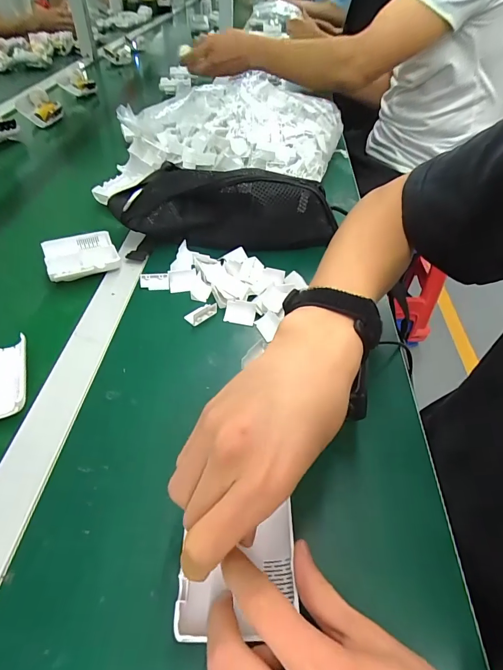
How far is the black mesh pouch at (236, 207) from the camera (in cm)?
47.7
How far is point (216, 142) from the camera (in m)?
0.574
